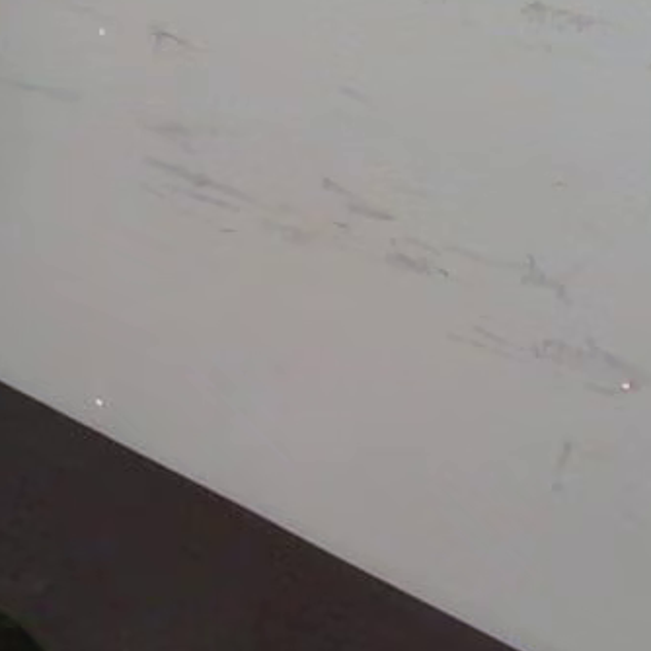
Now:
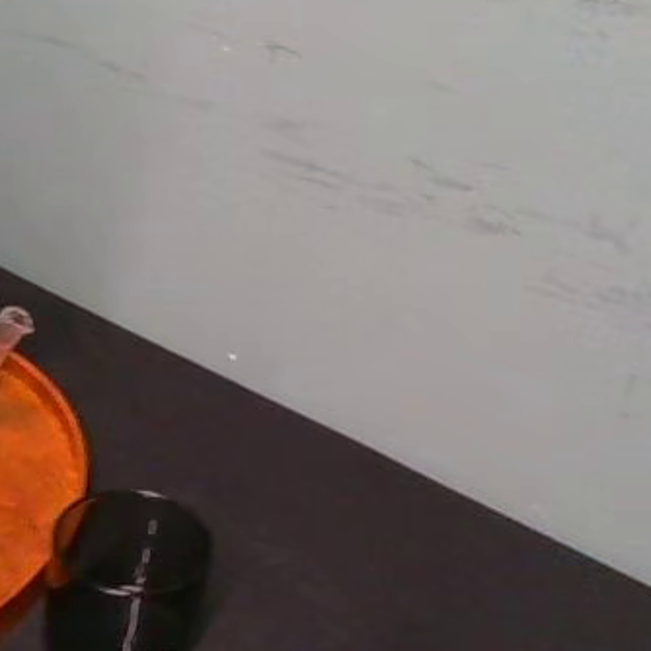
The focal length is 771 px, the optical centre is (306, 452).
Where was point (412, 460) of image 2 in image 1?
[309, 532]
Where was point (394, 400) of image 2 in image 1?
[291, 461]
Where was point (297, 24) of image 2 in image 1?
[187, 10]
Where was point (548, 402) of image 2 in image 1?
[471, 470]
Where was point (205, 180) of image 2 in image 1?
[69, 190]
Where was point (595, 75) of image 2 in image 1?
[538, 95]
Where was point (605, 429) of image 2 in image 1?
[534, 503]
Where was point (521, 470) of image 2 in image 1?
[436, 547]
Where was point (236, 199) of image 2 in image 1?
[106, 216]
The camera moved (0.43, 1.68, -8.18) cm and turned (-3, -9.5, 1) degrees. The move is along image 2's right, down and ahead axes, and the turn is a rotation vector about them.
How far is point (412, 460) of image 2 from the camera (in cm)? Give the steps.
In image 1: (309, 532)
Lens distortion: small
With the camera's turn undone = (309, 532) rotated by (3, 9.5, -1) degrees = (439, 491)
Parallax in y = 491 − 460 = 31 px
Pixels from centre = 491 − 452 = 39 px
Depth = (focal length × move down − pixels from centre × move ahead) ÷ parallax = (771 × 1.68 − 39 × (-8.18)) ÷ 31 = (1295.28 − (-319.02)) ÷ 31 = 1614.3 ÷ 31 = 52.1 cm
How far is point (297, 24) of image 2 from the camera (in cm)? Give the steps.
In image 1: (187, 10)
Lens distortion: small
With the camera's turn undone = (187, 10) rotated by (3, 9.5, -1) degrees = (306, -38)
Parallax in y = -38 − 24 = -62 px
Pixels from centre = -38 − 452 = -490 px
Depth = (focal length × move down − pixels from centre × move ahead) ÷ parallax = (771 × 1.68 − (-490) × (-8.18)) ÷ (-62) = (1295.28 − 4008.2) ÷ (-62) = -2712.92 ÷ (-62) = 43.8 cm
